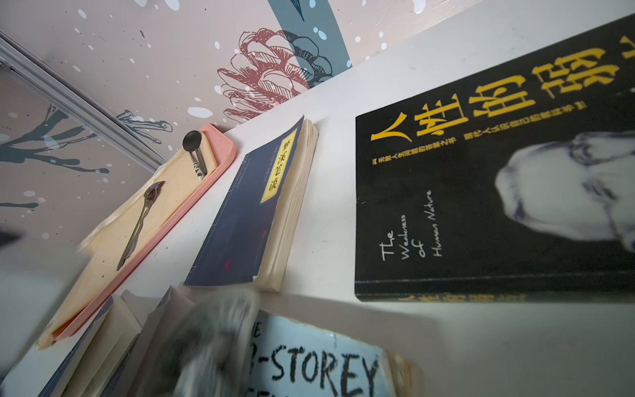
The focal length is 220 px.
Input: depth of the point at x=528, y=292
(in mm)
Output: 88
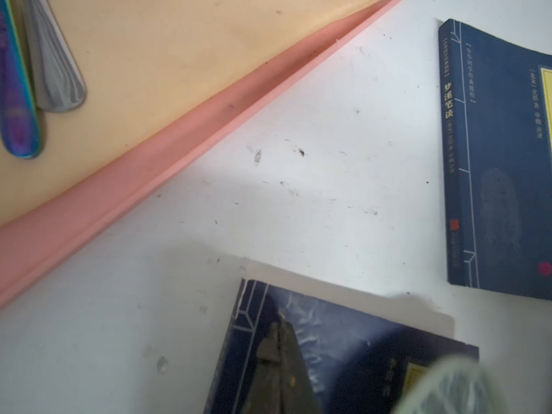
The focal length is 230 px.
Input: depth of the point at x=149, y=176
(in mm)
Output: 97
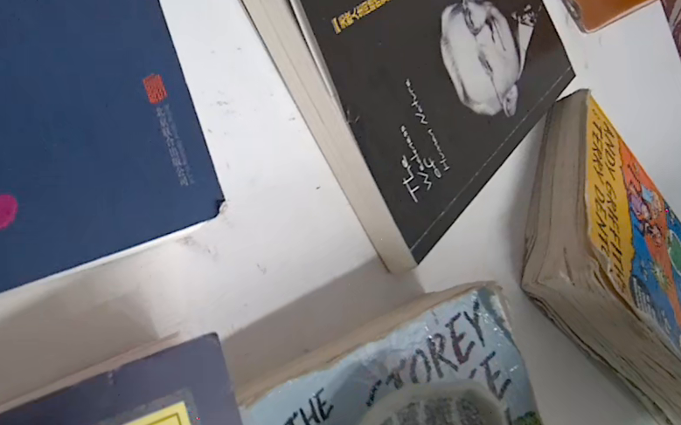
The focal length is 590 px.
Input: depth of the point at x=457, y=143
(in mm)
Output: 292
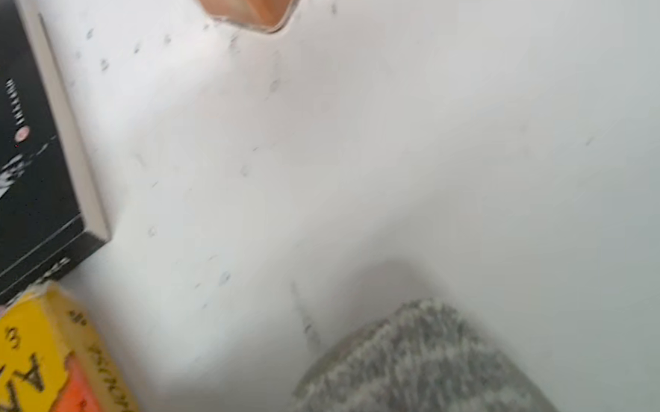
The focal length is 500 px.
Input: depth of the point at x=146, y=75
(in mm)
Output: 192
